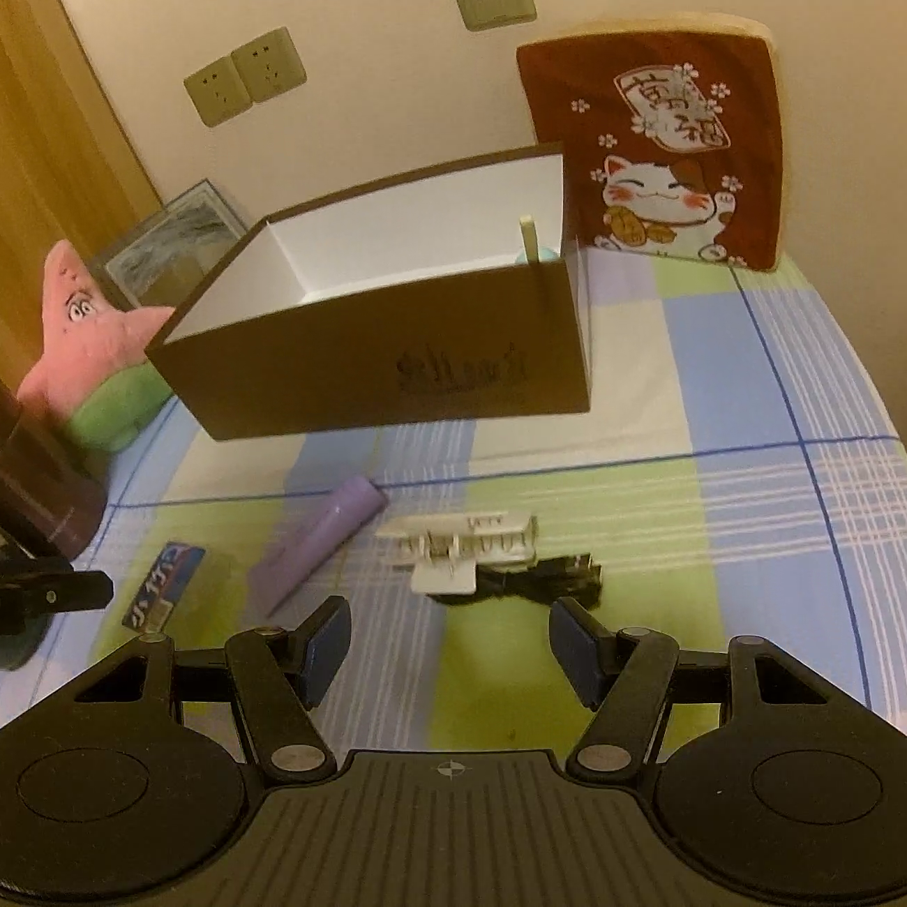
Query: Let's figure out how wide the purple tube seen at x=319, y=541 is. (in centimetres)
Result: 3.2 centimetres
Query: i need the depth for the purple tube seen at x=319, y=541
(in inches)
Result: 12.8 inches
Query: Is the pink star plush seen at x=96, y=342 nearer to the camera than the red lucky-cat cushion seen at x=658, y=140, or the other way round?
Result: The red lucky-cat cushion
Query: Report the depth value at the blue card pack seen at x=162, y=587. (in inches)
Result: 12.5 inches
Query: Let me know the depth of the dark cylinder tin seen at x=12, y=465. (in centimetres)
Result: 35.1 centimetres
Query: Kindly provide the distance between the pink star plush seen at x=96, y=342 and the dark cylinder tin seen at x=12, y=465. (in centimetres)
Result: 16.0 centimetres
